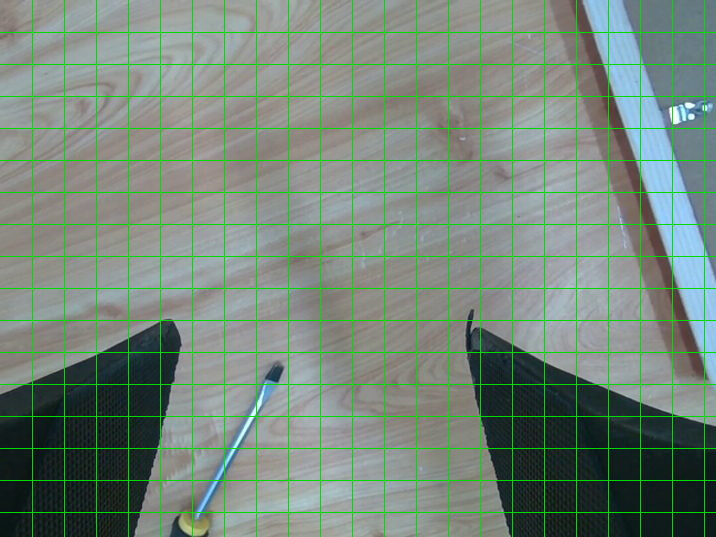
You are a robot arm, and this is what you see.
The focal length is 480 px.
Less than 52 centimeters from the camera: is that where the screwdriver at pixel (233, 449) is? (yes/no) yes
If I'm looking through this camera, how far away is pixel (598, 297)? Roughly 25.5 centimeters from the viewpoint.
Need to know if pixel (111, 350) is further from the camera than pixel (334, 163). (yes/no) no
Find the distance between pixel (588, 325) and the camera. It's roughly 25.6 centimeters from the lens.
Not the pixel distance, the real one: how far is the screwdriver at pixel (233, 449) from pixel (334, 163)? They're about 16.5 centimeters apart.
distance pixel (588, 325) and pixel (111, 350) It comes to 22.9 centimeters.
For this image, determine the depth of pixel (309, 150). Pixel (309, 150) sits about 25.4 centimeters away.
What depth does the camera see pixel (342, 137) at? Depth: 25.3 centimeters.
